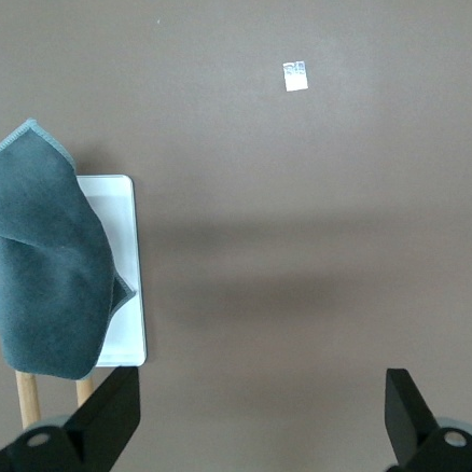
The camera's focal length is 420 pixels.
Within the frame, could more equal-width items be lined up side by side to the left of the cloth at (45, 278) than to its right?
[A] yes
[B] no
B
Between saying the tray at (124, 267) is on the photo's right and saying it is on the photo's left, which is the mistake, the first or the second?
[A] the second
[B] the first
B
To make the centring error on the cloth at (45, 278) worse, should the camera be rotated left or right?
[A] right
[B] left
A
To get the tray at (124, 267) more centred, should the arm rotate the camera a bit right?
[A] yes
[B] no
B
